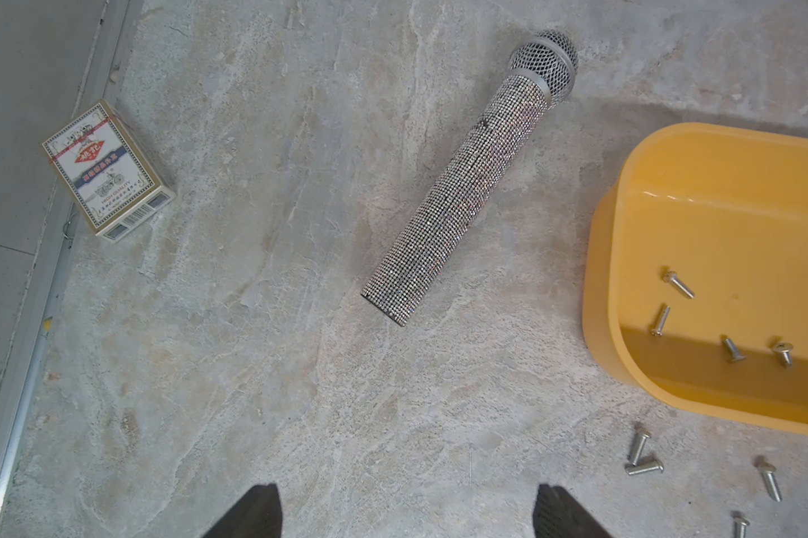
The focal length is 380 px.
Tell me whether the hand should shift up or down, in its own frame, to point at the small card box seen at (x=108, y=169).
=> Go up.
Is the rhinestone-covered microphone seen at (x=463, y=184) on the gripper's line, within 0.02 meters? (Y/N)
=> N
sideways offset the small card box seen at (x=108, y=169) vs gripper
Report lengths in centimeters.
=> Just about 22.4 centimeters left.
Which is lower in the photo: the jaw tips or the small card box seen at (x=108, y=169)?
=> The jaw tips are lower in the photo.
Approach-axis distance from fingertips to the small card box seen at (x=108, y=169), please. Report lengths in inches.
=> Estimated 8.9 inches.
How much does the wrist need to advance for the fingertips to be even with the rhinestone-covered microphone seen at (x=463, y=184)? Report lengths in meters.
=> It's 0.191 meters.
